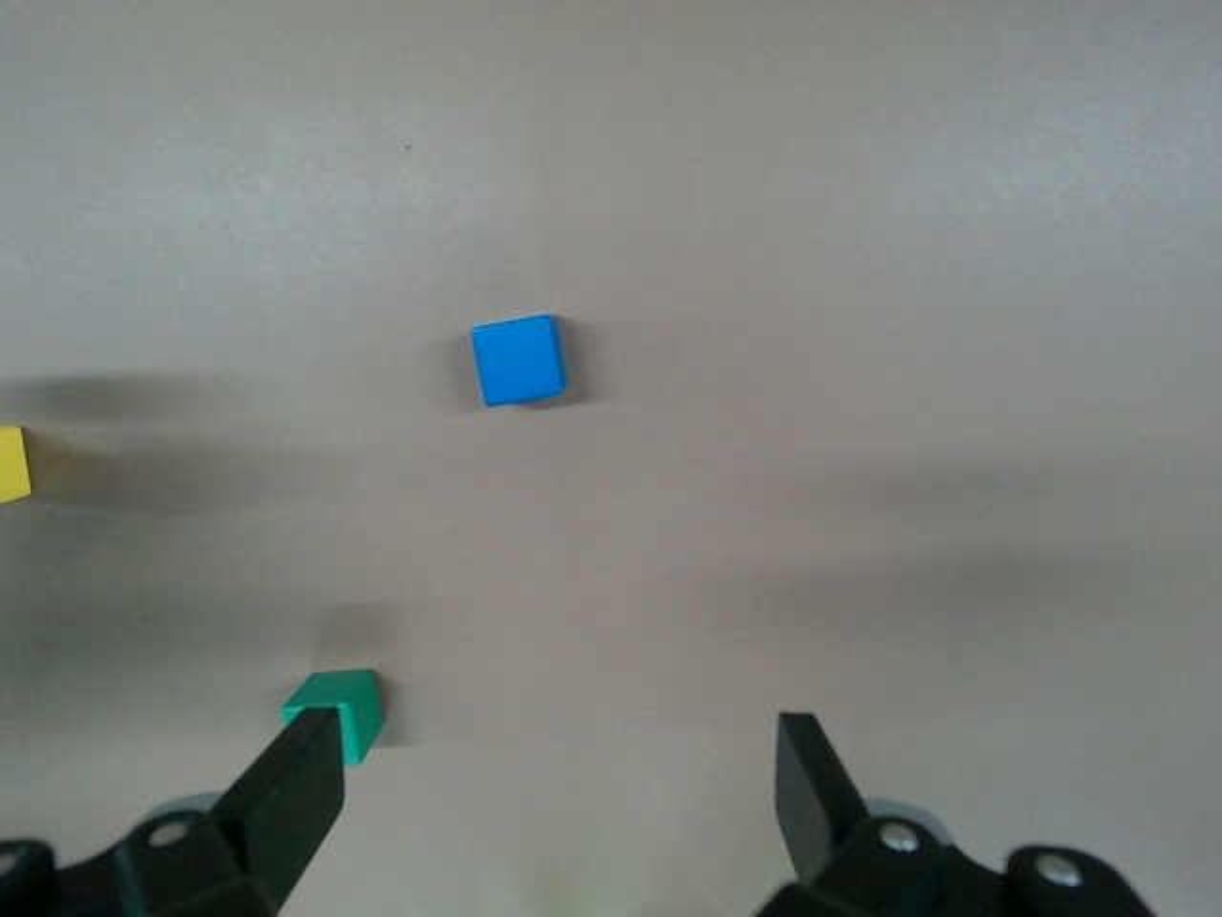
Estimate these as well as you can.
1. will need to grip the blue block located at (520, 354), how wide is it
5.3 cm
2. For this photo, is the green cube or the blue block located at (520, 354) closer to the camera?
the blue block
